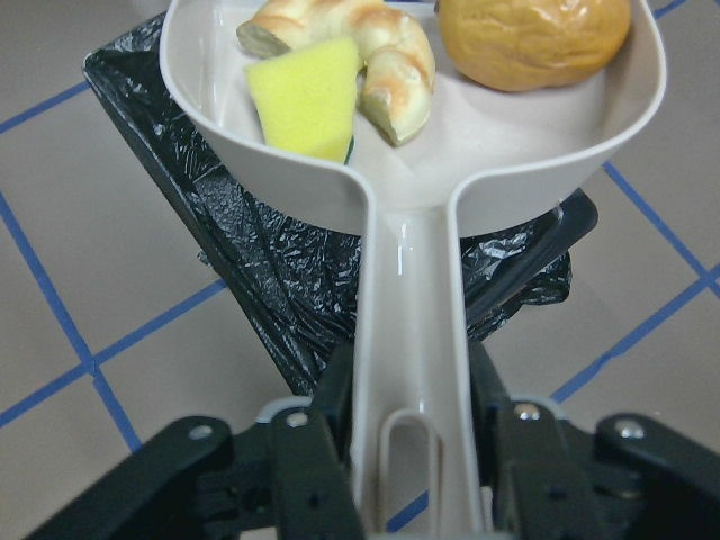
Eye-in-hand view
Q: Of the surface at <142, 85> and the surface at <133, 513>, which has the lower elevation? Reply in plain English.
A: Of the surface at <142, 85> and the surface at <133, 513>, the surface at <142, 85> is lower.
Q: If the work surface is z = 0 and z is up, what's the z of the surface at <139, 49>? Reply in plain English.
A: Measured up from the work surface, the surface at <139, 49> is at 5.4 inches.
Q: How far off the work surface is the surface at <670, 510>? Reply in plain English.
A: Measured up from the work surface, the surface at <670, 510> is at 13.2 inches.
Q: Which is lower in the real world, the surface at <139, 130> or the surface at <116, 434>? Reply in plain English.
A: The one that's lower is the surface at <116, 434>.
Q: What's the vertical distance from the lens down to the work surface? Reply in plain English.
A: The camera is 17.1 inches above the work surface.
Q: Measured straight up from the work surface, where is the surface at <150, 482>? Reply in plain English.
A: Relative to the work surface, the height of the surface at <150, 482> is 13.3 inches.
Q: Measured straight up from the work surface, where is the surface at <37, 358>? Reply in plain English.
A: The surface at <37, 358> is 0.0 inches above the work surface.
